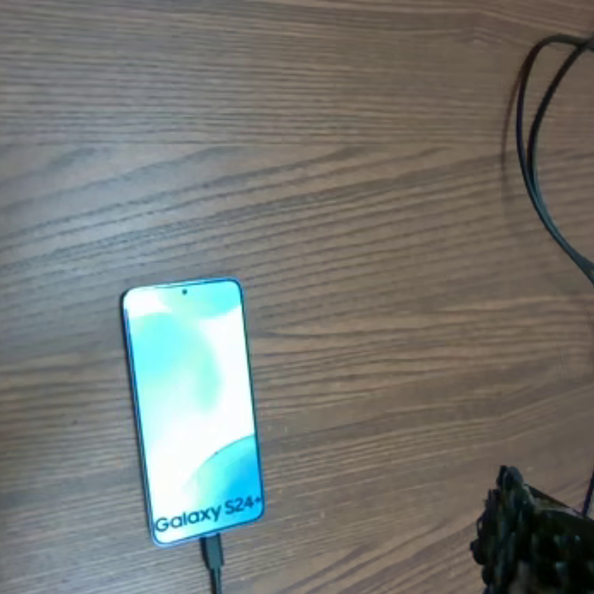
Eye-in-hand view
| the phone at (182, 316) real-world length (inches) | 6.2 |
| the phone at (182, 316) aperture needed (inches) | 2.9 |
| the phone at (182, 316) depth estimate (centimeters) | 33.7 |
